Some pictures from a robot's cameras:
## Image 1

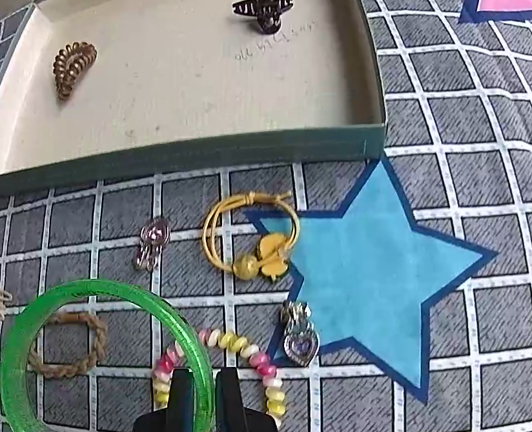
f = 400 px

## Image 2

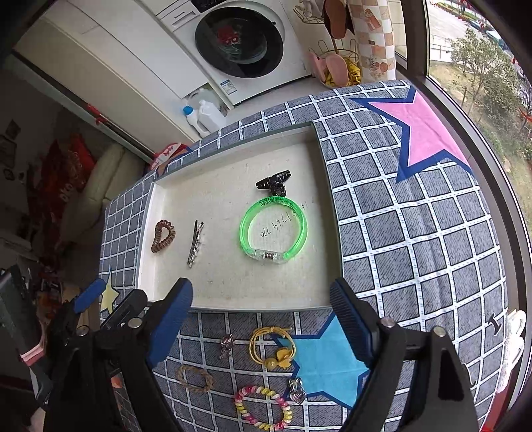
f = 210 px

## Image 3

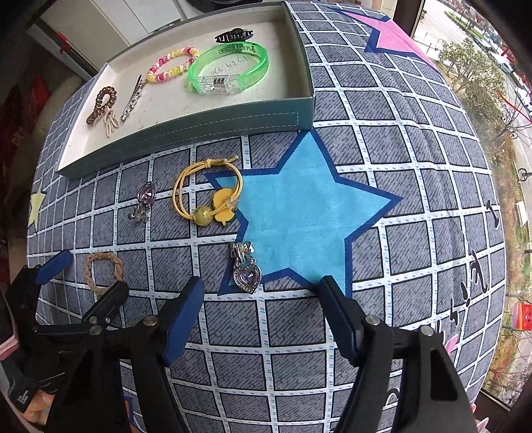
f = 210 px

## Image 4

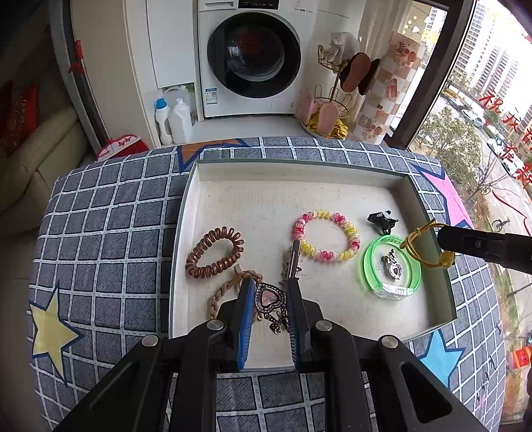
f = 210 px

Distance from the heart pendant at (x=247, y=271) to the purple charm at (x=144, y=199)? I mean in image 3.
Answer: 10.2 centimeters
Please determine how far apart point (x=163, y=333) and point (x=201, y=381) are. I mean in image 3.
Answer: 9.7 centimeters
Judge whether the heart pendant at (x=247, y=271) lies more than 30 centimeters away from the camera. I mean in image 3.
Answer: No
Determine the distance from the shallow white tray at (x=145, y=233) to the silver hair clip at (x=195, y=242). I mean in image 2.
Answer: 11.0 centimeters
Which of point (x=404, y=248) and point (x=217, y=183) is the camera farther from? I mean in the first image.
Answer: Point (x=217, y=183)
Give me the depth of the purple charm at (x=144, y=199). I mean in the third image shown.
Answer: 14.8 centimeters
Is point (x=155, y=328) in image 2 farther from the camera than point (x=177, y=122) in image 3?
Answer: No
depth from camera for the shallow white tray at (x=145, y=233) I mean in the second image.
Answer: 30.5 centimeters
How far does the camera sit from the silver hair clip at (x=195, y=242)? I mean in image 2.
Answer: 26.9 centimeters
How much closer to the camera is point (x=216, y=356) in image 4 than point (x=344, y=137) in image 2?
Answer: 16.9 centimeters
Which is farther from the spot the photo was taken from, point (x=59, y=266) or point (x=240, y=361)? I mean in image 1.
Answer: Point (x=59, y=266)
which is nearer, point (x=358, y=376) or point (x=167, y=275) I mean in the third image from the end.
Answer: Point (x=358, y=376)
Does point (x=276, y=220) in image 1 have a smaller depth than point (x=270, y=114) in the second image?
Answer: Yes
